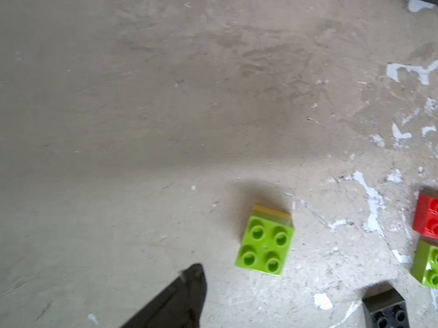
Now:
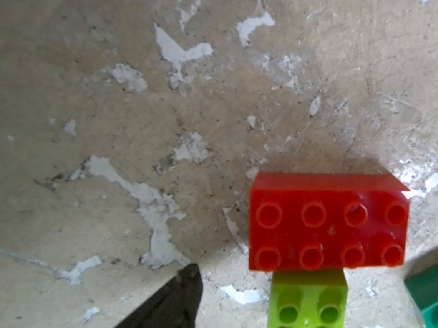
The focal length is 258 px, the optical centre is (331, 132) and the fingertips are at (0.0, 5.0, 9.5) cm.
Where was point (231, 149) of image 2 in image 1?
[410, 180]
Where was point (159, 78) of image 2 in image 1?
[389, 143]
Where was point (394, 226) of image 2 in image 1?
out of view
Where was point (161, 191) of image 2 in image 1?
[378, 193]
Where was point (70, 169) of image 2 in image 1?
[346, 175]
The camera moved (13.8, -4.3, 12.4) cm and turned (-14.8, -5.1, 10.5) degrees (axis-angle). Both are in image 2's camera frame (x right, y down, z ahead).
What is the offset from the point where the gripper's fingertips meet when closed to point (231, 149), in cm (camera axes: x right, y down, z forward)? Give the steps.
Same point in image 1: (410, 180)
Lens distortion: small
With the camera's turn undone = (410, 180) rotated by (14.8, 5.1, -10.5) degrees = (437, 96)
Shift in x = 437 − 231 = 206 px
Pixels from centre = 437 − 331 = 106 px
Depth = (focal length × move right − pixels from centre × move ahead) / shift = (258 × 13.8 − 106 × 12.4) / 206 = (3560.4 − 1314.4) / 206 = 2246 / 206 = 10.9 cm
Right of the camera = (x − centre x) × depth / focal length = (231 − 331) × 10.9 / 258 = -4.2 cm
Down from the camera = (y − centre y) × depth / focal length = (149 − 132) × 10.9 / 258 = 0.7 cm
From the fingertips = (right, down, depth) − fingertips = (-4.2, 0.7, 10.9) − (0.0, 5.0, 9.5) = (-4.2, -4.3, 1.4) cm
Is that point where the fingertips would close? no
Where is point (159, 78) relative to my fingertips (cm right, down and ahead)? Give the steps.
Same point in image 1: (389, 143)
Lens distortion: small
With the camera's turn undone = (389, 143) rotated by (14.8, 5.1, -10.5) degrees = (411, 62)
Shift in x = 411 − 159 = 252 px
Pixels from centre = 411 − 331 = 80 px
Depth = (focal length × move right − pixels from centre × move ahead) / shift = (258 × 13.8 − 80 × 12.4) / 252 = (3560.4 − 992) / 252 = 2568.4 / 252 = 10.2 cm
Right of the camera = (x − centre x) × depth / focal length = (159 − 331) × 10.2 / 258 = -6.8 cm
Down from the camera = (y − centre y) × depth / focal length = (78 − 132) × 10.2 / 258 = -2.1 cm
From the fingertips = (right, down, depth) − fingertips = (-6.8, -2.1, 10.2) − (0.0, 5.0, 9.5) = (-6.8, -7.1, 0.7) cm
Is that point where the fingertips would close? no
